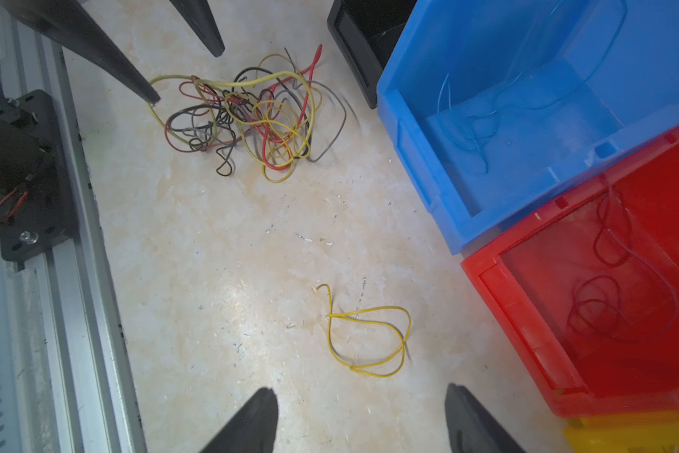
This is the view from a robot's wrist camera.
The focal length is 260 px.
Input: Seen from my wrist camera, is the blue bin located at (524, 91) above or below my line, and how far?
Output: Up by 102mm.
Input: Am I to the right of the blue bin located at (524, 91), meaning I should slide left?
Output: No.
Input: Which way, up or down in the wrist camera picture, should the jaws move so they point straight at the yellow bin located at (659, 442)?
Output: Down.
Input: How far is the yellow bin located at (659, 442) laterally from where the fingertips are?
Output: Right by 159mm.
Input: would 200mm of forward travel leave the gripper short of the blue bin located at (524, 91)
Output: Yes.
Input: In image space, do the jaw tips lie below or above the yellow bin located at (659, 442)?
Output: Above.
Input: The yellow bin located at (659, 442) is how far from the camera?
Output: About 137mm.
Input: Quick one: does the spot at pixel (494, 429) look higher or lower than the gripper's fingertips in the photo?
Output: Lower.
